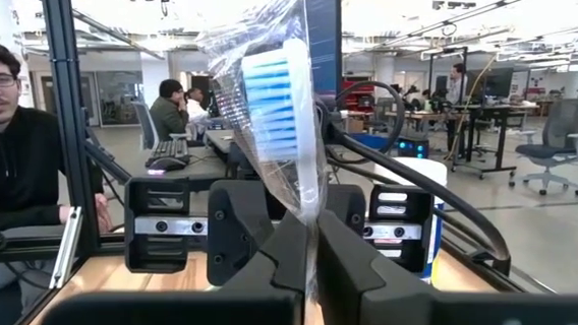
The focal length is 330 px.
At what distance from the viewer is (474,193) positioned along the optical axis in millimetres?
3906

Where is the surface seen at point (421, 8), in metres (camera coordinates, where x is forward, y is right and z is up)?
(5.186, 2.044, 2.375)

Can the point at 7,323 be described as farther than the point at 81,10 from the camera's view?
No

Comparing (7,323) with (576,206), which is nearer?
(7,323)

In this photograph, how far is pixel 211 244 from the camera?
0.588 ft

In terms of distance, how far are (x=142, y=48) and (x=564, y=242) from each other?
18.058 ft

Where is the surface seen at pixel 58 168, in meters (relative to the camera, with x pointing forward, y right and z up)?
(1.220, -0.876, -0.022)

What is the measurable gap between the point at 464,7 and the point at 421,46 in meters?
0.786

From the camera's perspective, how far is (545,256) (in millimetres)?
2518

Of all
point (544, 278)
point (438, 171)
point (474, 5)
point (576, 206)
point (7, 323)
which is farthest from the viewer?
point (474, 5)

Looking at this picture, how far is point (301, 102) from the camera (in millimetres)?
96

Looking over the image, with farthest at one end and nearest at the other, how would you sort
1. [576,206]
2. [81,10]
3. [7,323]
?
[81,10]
[576,206]
[7,323]

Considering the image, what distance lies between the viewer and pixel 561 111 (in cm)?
394.3

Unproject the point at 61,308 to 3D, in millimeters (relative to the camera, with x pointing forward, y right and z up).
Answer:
(35, -25, -16)

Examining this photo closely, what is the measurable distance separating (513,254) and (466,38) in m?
3.923

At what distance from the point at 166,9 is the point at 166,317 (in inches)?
224.79

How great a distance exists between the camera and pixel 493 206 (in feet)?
11.506

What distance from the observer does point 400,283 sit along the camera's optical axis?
61 millimetres

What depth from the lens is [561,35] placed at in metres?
4.980

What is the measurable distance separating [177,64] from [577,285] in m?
5.228

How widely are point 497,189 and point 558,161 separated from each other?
692 millimetres

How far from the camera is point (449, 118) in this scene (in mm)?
4982
